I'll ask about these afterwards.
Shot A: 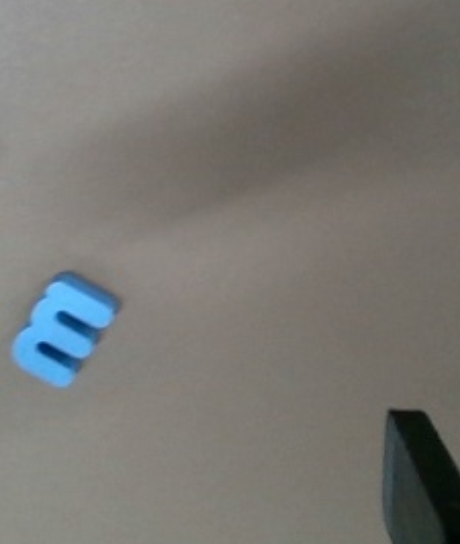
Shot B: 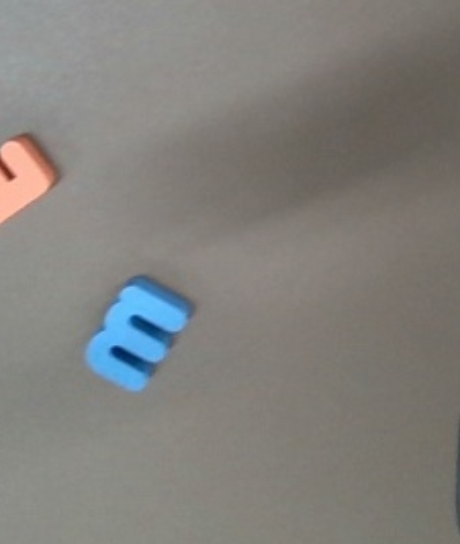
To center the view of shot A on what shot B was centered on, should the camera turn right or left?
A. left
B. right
A. left
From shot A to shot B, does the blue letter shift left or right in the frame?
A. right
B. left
A. right
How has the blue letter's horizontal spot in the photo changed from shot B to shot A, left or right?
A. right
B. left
B. left
